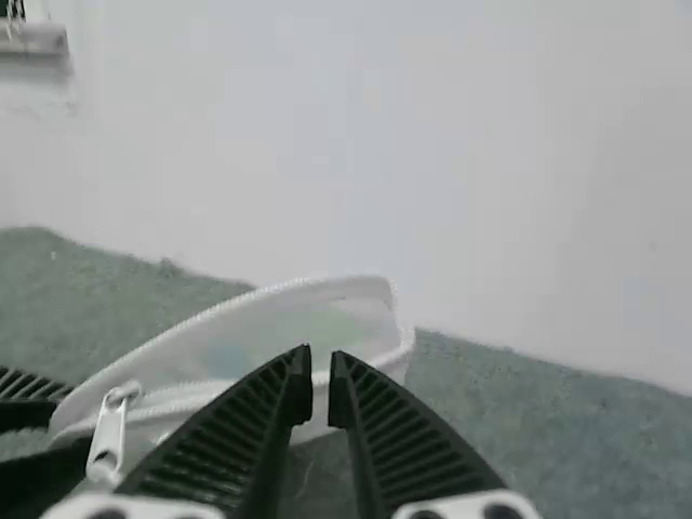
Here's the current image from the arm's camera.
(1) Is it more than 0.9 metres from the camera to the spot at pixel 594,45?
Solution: No
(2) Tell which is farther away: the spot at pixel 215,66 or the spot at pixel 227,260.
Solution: Between the spot at pixel 215,66 and the spot at pixel 227,260, the object deeper in the scene is the spot at pixel 227,260.
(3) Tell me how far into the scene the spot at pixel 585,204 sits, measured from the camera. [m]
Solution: The distance between the lens and the spot at pixel 585,204 is 0.431 metres.
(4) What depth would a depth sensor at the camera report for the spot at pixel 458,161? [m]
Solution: The camera's distance to the spot at pixel 458,161 comes out to 0.444 metres.
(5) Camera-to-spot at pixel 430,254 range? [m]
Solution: The distance from the camera to the spot at pixel 430,254 is 0.487 metres.
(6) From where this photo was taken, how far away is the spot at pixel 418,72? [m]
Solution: The spot at pixel 418,72 has a depth from the camera of 0.430 metres.
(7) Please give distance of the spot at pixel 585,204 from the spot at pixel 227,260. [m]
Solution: distance from the spot at pixel 585,204 to the spot at pixel 227,260 is roughly 0.381 metres
